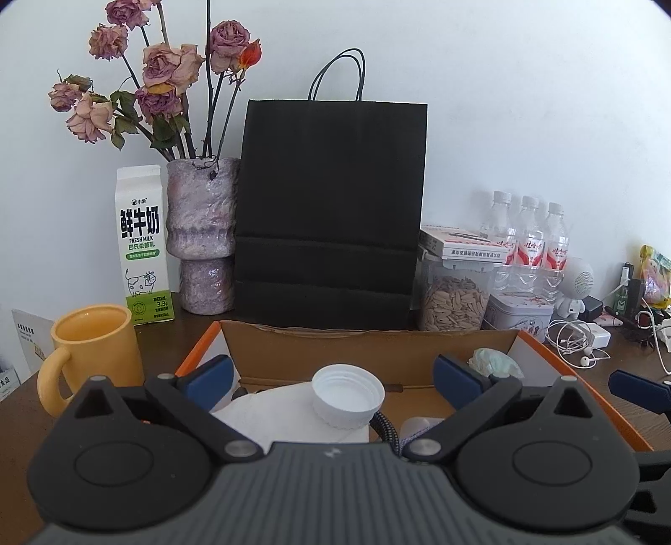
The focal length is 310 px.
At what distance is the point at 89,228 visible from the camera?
1.797 ft

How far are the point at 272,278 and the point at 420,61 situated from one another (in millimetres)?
449

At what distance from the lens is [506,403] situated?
0.244ft

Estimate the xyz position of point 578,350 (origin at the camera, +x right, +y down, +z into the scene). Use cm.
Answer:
(38.8, 11.1, 37.6)

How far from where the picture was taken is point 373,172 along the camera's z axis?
39.3 cm

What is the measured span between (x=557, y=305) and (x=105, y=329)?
73.4cm

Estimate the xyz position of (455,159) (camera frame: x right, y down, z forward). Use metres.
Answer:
(0.209, -0.207, 0.483)

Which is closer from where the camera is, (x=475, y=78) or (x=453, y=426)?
(x=453, y=426)

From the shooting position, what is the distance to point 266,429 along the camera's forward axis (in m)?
0.15

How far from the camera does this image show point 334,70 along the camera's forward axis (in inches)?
17.41

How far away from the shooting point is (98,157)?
1.649ft

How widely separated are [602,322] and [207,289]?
2.511 feet

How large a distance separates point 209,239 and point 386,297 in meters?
0.27

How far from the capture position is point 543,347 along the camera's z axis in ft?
0.86

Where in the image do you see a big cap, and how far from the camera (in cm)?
[347, 396], 16.3 cm

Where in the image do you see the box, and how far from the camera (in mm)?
(369, 340), 298 mm

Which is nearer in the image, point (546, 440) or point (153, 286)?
point (546, 440)

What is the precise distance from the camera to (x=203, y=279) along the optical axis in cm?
45.4
